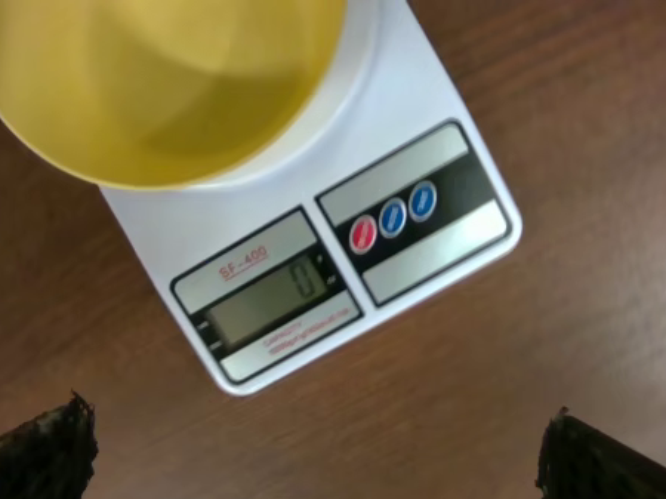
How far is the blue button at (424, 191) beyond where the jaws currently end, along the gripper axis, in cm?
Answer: 12.4 cm
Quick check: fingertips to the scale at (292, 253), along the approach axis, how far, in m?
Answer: 0.117 m
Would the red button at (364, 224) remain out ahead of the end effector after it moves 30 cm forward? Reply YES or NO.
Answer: NO
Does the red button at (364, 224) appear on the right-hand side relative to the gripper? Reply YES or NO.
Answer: YES
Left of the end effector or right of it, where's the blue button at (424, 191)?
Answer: Right
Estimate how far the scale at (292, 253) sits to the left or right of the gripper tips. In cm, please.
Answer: 1.3 cm left
